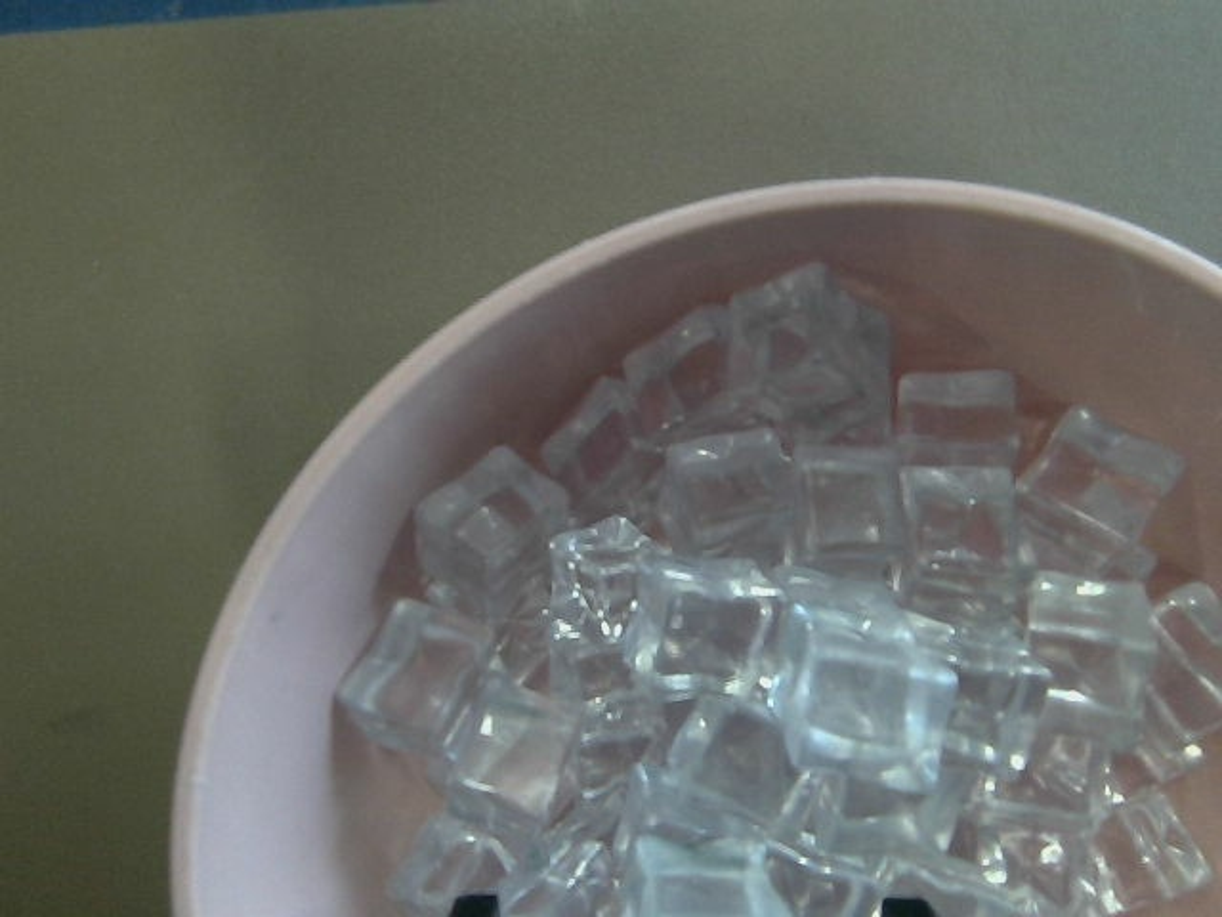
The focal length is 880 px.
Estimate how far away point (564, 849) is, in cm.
16.7
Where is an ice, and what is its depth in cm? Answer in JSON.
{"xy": [409, 688], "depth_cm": 17.1}
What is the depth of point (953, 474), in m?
0.169
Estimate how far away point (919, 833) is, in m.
0.166
